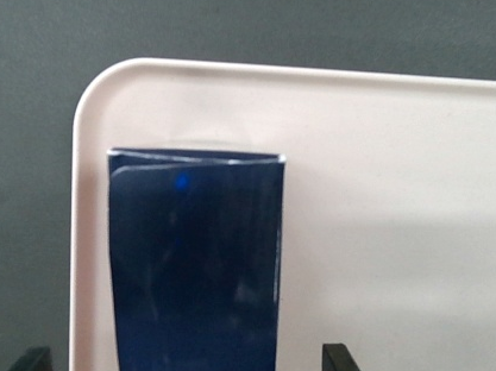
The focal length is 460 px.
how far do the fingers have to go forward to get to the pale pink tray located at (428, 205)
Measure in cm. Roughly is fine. 7 centimetres
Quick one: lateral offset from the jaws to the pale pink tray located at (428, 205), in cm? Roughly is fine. Right 12 centimetres
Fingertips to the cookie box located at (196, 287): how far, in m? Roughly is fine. 0.06 metres
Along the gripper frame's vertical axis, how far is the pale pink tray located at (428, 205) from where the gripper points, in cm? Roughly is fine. Up 4 centimetres
